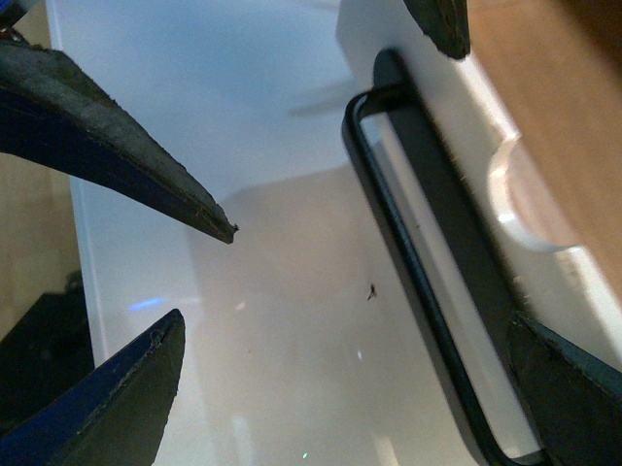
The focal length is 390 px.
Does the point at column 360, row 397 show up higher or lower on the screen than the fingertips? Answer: lower
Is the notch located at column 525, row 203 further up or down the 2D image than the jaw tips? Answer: up
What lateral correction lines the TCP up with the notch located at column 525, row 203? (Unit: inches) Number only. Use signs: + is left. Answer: -4.2
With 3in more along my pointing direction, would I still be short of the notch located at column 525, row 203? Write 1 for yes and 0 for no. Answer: 1
